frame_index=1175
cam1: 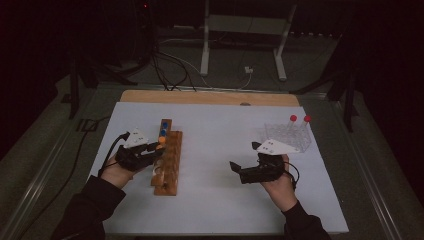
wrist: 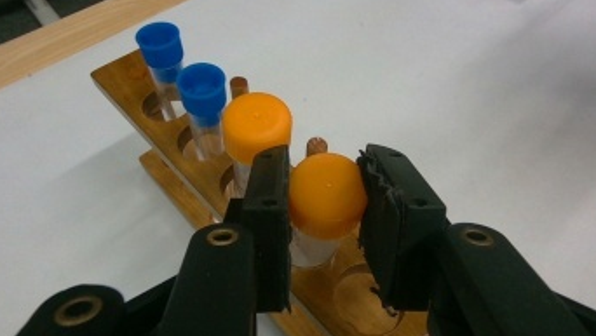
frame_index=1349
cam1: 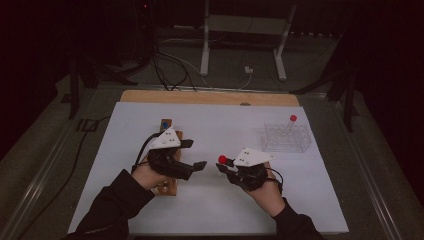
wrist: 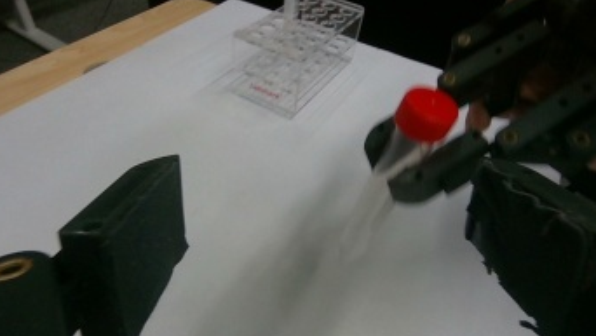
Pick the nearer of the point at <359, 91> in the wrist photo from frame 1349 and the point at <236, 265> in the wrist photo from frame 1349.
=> The point at <236, 265> in the wrist photo from frame 1349 is closest.
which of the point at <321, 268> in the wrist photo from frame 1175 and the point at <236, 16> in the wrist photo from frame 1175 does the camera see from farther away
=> The point at <236, 16> in the wrist photo from frame 1175 is further away.
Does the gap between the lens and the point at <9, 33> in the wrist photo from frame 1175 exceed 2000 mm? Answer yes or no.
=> No.
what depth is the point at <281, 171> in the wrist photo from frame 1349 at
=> About 351 mm.
